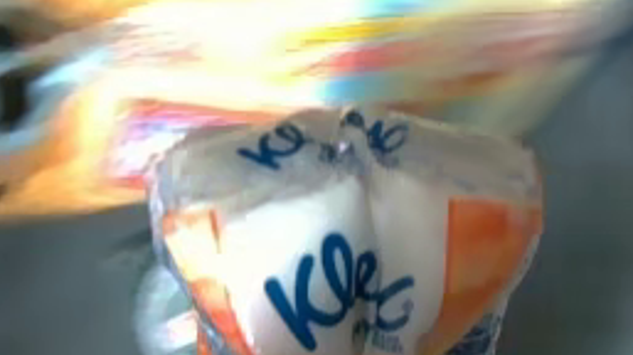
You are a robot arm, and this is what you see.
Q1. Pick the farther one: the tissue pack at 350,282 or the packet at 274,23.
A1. The packet.

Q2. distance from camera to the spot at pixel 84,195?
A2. 24.3 centimetres.

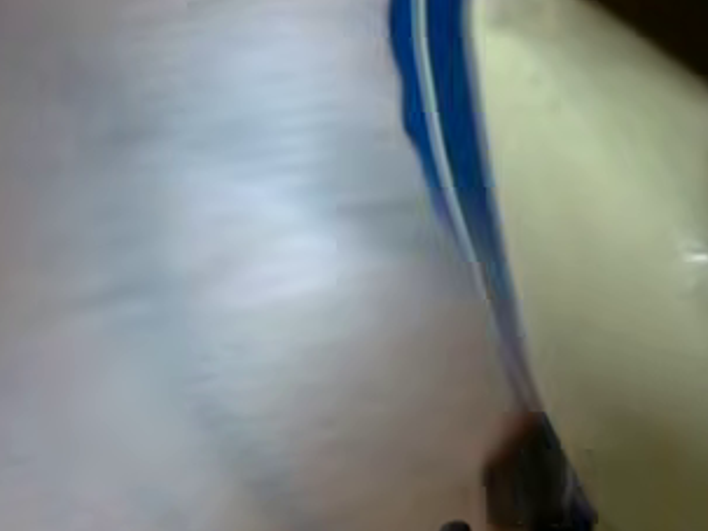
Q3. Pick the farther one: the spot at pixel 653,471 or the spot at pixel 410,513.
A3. The spot at pixel 410,513.

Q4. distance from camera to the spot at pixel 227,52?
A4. 8.0 centimetres.

